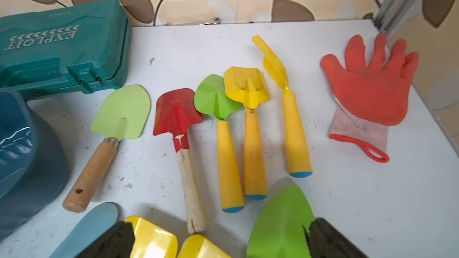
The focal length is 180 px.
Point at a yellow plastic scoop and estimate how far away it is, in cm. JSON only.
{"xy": [299, 164], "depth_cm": 20.9}
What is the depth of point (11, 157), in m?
0.260
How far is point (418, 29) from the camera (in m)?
0.328
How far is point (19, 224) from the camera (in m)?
0.207
